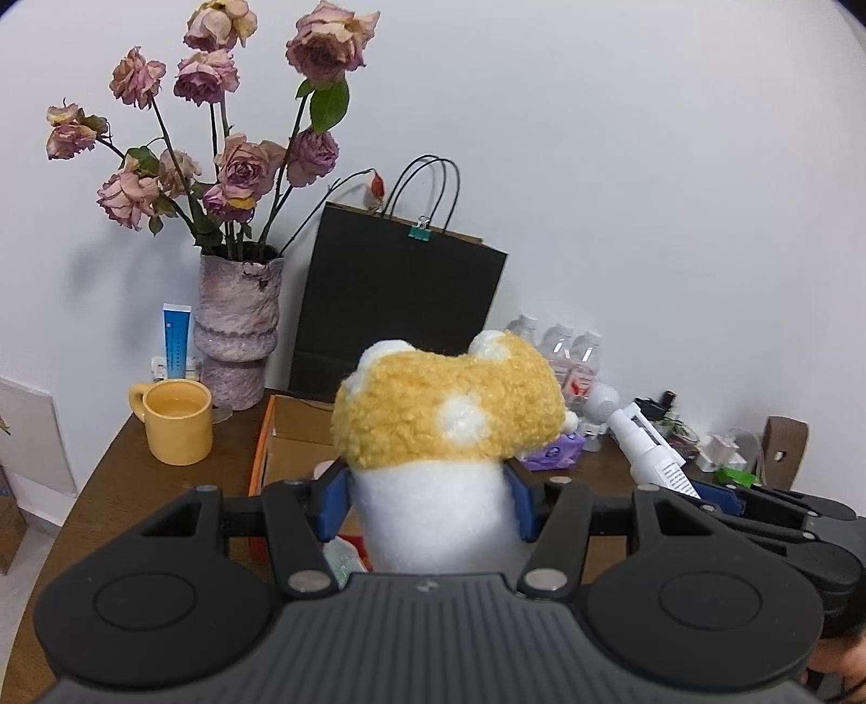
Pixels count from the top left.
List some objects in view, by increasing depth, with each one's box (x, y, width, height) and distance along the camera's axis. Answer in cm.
- dried pink rose: [286, 0, 93, 87]; 23.0 cm
- dried pink rose: [174, 49, 65, 57]; 24.4 cm
- dried pink rose: [97, 155, 63, 75]; 29.3 cm
- dried pink rose: [215, 133, 70, 68]; 34.3 cm
- dried pink rose: [202, 183, 55, 40]; 35.7 cm
- dried pink rose: [286, 127, 53, 60]; 38.0 cm
- dried pink rose: [158, 149, 44, 49]; 41.4 cm
- yellow mug: [128, 379, 85, 87]; 47.4 cm
- teal binder clip: [408, 216, 22, 26]; 50.1 cm
- blue tube: [163, 304, 29, 75]; 51.1 cm
- cardboard box: [249, 395, 113, 167]; 55.0 cm
- purple tissue pack: [522, 434, 63, 37]; 65.1 cm
- clear plastic bottle: [506, 314, 32, 33]; 67.1 cm
- clear plastic bottle: [536, 323, 38, 64]; 70.4 cm
- clear plastic bottle: [563, 331, 38, 71]; 71.7 cm

